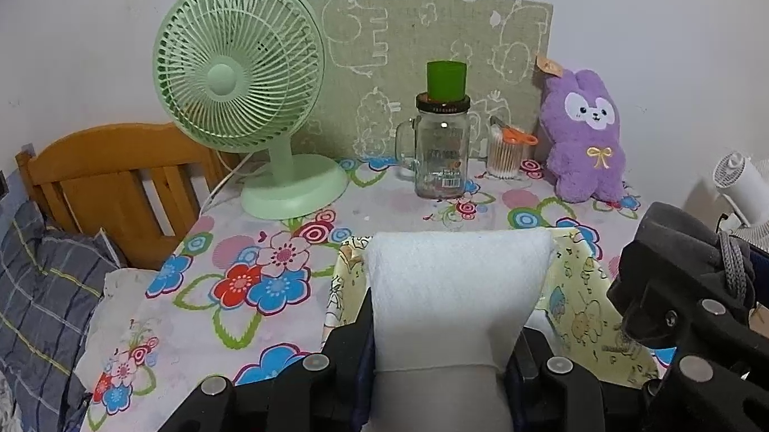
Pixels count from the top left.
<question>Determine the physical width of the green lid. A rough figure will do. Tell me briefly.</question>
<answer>Looks like 2 inches.</answer>
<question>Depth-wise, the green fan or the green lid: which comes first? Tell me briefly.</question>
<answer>It's the green fan.</answer>
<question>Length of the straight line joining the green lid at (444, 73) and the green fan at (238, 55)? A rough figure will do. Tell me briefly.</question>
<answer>roughly 10 inches</answer>
